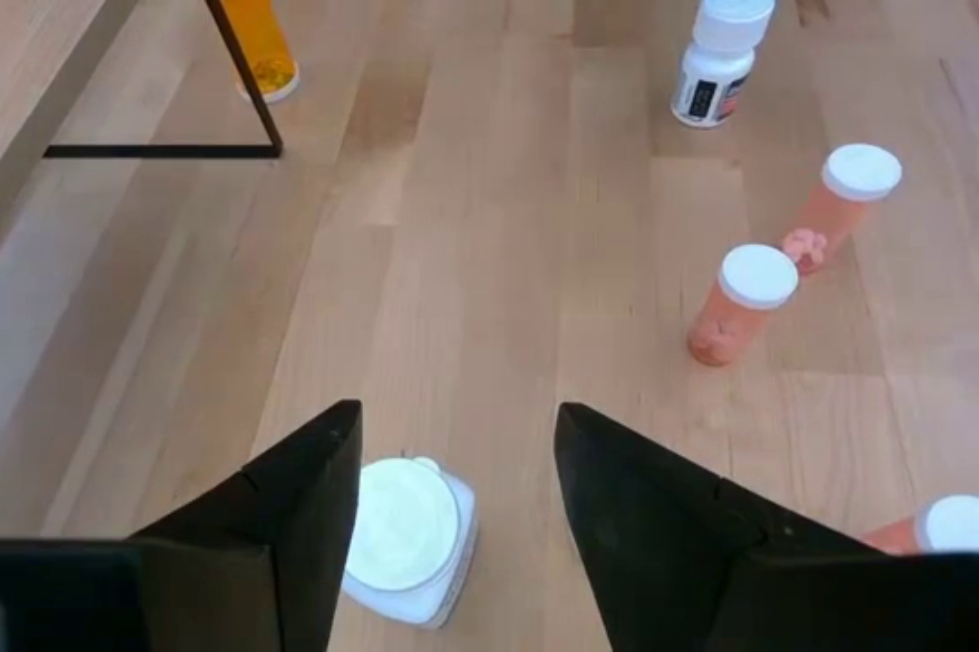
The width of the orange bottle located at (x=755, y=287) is 26 mm.
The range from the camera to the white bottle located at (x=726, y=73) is 331 mm.
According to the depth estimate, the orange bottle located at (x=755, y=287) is 226 mm from the camera.
